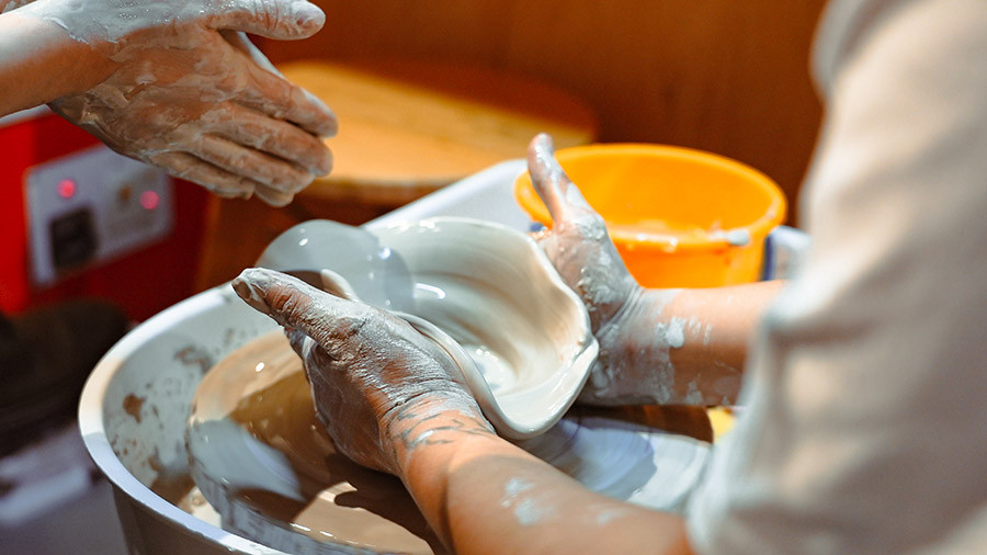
Depth-wise, which is further back, the orange plastic bucket or the wet clay vessel?
orange plastic bucket
How far away does pixel <863, 231> sit from the point where this was shot, in m? Number only.
0.517
the depth at pixel <268, 404>, in m? Number only.
0.828
Looking at this photo, what's the depth of pixel <55, 414>, in m? Number only.
1.352
Give me the range from the camera to pixel <897, 80>. Report lengths in m. Number only.
0.513
Calculate the distance from pixel <897, 80> to the wet clay vessel located at <465, 306>. Report lengths in m. Number only.
0.408
